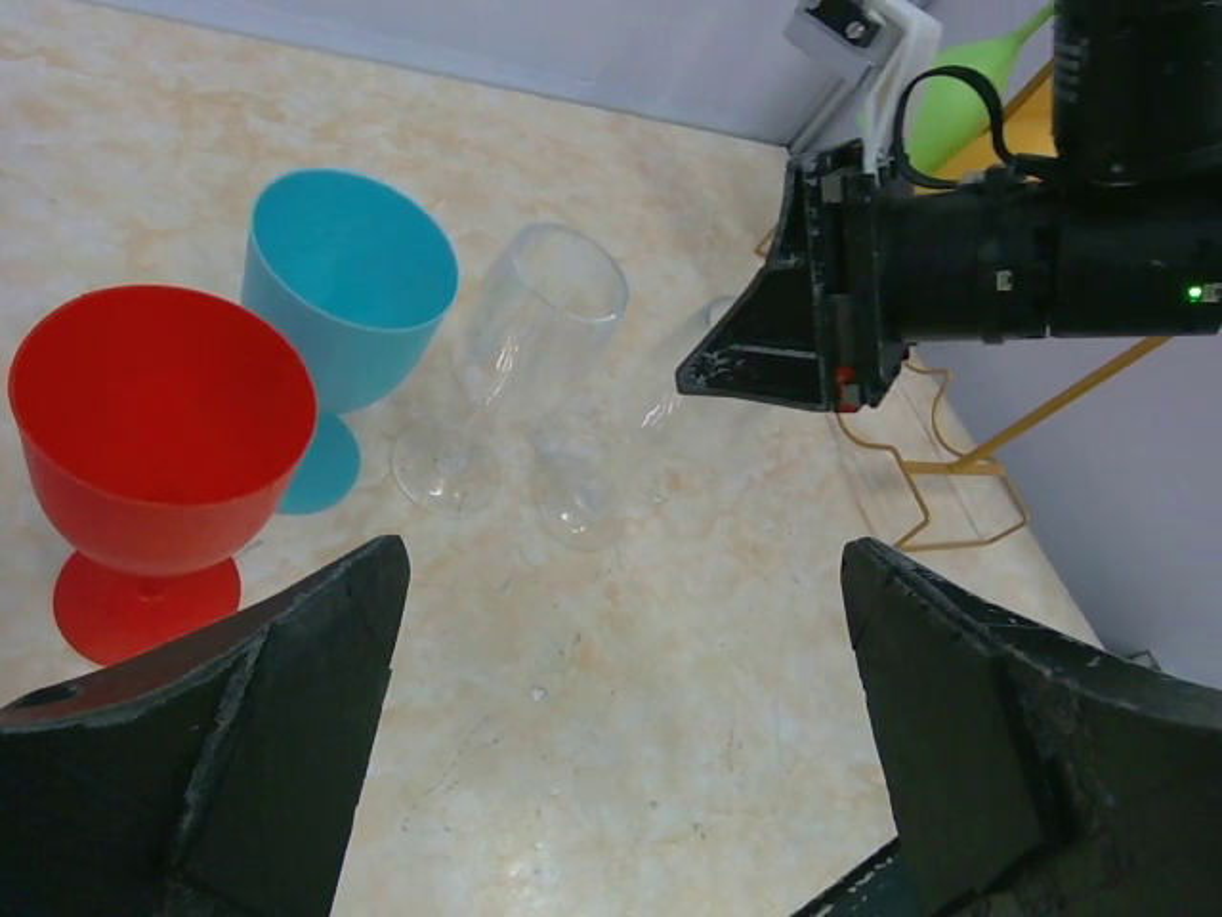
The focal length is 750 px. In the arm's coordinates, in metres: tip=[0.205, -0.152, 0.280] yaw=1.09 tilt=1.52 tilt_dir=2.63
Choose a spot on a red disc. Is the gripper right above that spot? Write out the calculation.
Red disc: pixel (111, 616)
Spot straight below the gripper: (350, 811)
Offset right in the picture ≈ -0.121 m
Offset up in the picture ≈ 0.066 m
Picture right, in the arm's axes = (cos(yaw), sin(yaw)) = (cos(1.09), sin(1.09)) = (0.462, 0.887)
Picture up, in the arm's axes = (-sin(yaw), cos(yaw)) = (-0.887, 0.462)
Move = offset right · picture right + offset up · picture up = -0.121 · (0.462, 0.887) + 0.066 · (-0.887, 0.462) = (-0.114, -0.077) m
Goal = tip + move = (0.205, -0.152) + (-0.114, -0.077) = (0.091, -0.229) m
Length of the move = √((-0.114)² + (-0.077)²) = 0.138 m
Lined up (within 0.02 m)? 0.138 ≥ 0.02, so no
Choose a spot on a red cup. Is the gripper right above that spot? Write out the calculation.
Red cup: pixel (163, 405)
Spot straight below the gripper: (350, 811)
Offset right in the picture ≈ -0.115 m
Offset up in the picture ≈ 0.102 m
Picture right, in the arm's axes = (cos(yaw), sin(yaw)) = (cos(1.09), sin(1.09)) = (0.462, 0.887)
Picture up, in the arm's axes = (-sin(yaw), cos(yaw)) = (-0.887, 0.462)
Move = offset right · picture right + offset up · picture up = -0.115 · (0.462, 0.887) + 0.102 · (-0.887, 0.462) = (-0.144, -0.055) m
Goal = tip + move = (0.205, -0.152) + (-0.144, -0.055) = (0.061, -0.207) m
Length of the move = √((-0.144)² + (-0.055)²) = 0.154 m
Lined up (within 0.02 m)? 0.154 ≥ 0.02, so no
